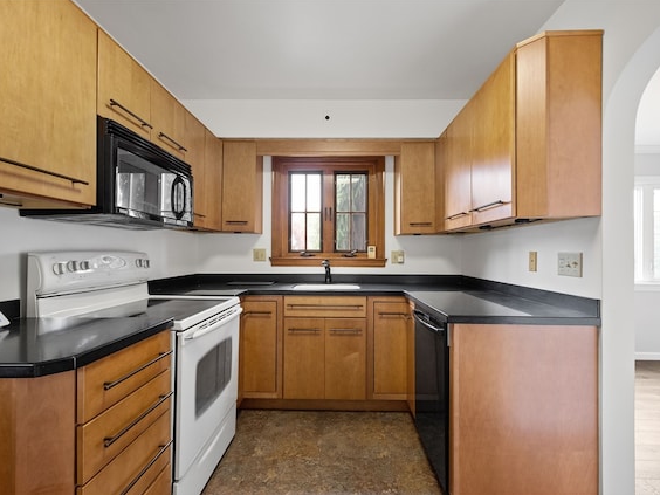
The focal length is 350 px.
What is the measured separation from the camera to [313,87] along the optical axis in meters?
2.75

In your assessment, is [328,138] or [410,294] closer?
[410,294]

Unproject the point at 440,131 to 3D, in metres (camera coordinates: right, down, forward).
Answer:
(0.95, -0.99, 2.97)

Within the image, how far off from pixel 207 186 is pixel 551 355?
2389 millimetres

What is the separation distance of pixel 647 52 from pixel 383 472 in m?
2.26

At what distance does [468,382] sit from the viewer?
153 centimetres

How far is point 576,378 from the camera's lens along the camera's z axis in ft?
4.92

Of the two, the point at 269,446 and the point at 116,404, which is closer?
the point at 116,404

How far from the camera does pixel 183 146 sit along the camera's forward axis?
223 cm

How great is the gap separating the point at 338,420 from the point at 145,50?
9.22 feet

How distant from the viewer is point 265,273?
3.19m

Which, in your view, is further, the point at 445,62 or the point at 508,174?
the point at 445,62

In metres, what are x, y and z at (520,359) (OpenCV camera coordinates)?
(0.83, 0.49, 1.52)

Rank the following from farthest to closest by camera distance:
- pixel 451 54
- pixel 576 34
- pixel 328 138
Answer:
1. pixel 328 138
2. pixel 451 54
3. pixel 576 34

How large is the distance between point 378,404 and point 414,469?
2.32ft

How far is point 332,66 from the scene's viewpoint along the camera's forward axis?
241 cm

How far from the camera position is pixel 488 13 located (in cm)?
184

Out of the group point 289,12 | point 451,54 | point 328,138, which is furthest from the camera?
point 328,138

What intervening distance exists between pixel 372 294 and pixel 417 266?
2.46ft

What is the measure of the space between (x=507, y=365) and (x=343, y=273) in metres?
1.78

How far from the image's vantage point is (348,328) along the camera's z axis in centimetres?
261

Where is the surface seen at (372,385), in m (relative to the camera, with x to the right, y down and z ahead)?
(0.32, 1.03, 2.60)

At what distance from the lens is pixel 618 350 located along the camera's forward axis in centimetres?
147
